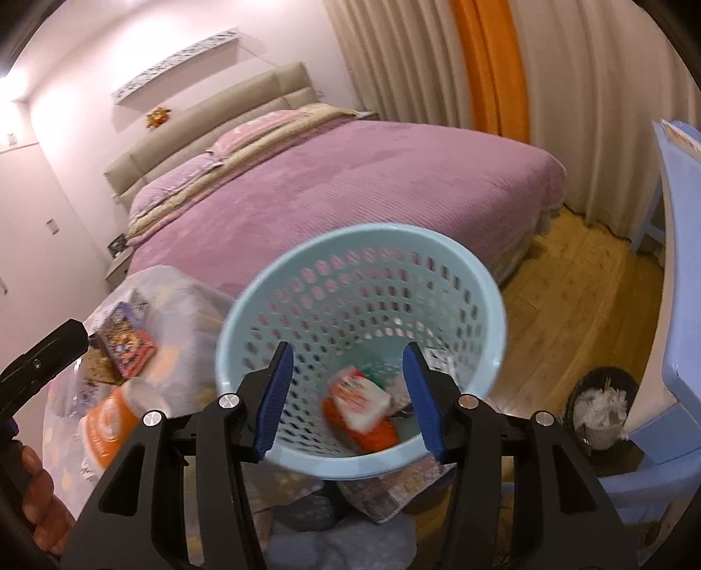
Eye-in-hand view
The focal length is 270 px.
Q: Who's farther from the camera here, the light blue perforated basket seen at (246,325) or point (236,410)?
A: the light blue perforated basket seen at (246,325)
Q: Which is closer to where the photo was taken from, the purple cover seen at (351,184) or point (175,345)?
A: point (175,345)
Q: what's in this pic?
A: A bedroom seen from behind a black gripper, with a light blue perforated basket in front and a bed behind it.
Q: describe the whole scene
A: A black two-fingered gripper with blue pads is in front of a round light blue basket holding a few small items. To the left is a table with a patterned cloth and some packages, and behind is a bed with a pinkish-purple cover. There are curtains at the back, a wood-look floor, and a blue piece of furniture and a dark bin on the right.
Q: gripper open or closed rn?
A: Open
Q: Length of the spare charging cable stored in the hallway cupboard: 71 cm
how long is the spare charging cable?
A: 71 cm
